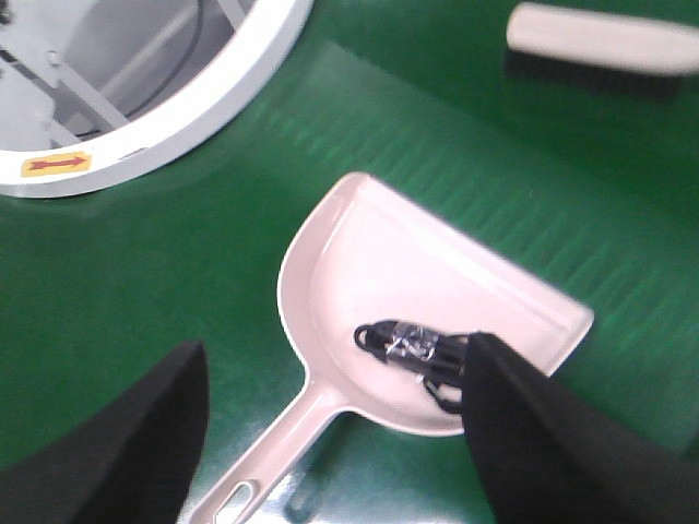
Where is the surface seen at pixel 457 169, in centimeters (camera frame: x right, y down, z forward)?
(11.1, -6.2, 49.0)

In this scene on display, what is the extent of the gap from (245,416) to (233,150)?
266 millimetres

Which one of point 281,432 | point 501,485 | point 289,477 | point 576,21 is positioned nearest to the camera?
point 501,485

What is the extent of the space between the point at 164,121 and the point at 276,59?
0.133m

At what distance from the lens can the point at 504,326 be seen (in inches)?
16.68

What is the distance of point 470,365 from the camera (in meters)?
0.118

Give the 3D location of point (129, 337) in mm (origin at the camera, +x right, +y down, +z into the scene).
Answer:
(-192, 93, 508)

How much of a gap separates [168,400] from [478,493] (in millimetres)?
355

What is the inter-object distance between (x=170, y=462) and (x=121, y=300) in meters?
0.467

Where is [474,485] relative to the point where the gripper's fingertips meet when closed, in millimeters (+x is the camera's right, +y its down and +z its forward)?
(99, 146, 267)

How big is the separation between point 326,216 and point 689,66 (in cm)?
30.4

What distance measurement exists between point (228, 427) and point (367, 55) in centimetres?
38.9

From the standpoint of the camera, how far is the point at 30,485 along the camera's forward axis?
6.5cm

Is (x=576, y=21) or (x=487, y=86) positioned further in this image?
(x=487, y=86)

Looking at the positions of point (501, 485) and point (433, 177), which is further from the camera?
point (433, 177)

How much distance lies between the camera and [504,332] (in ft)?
1.385

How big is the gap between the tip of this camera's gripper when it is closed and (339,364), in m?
0.333

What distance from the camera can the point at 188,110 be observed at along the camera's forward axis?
1.793 feet

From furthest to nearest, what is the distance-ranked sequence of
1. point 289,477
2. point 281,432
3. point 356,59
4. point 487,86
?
point 356,59 → point 487,86 → point 289,477 → point 281,432

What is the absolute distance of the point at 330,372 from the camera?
0.406 metres

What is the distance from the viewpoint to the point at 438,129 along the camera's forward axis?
0.512m

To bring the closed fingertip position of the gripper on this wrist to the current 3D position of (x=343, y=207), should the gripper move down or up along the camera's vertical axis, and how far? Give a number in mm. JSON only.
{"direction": "up", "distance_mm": 57}

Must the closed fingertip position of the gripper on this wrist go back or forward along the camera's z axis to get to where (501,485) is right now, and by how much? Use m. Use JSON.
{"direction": "back", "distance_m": 0.019}

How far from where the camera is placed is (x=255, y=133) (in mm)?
563

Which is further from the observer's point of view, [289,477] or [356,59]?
[356,59]

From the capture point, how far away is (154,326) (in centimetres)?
50.5

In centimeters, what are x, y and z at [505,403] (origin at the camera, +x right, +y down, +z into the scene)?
(3.0, 2.9, 9.6)
